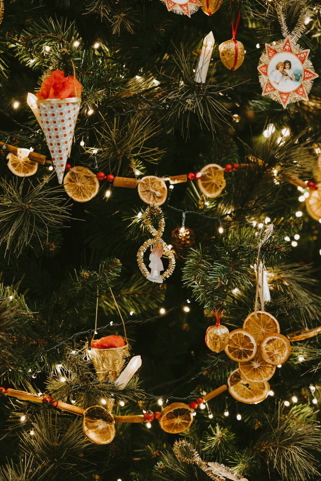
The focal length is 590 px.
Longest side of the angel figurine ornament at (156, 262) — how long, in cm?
7.4 cm
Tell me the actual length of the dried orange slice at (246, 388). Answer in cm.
7.4 cm
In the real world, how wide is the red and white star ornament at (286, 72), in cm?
10.5 cm
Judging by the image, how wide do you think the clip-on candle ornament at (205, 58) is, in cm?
1.7 cm
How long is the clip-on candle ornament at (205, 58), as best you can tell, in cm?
8.6 cm
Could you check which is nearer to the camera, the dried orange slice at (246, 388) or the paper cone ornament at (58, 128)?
the paper cone ornament
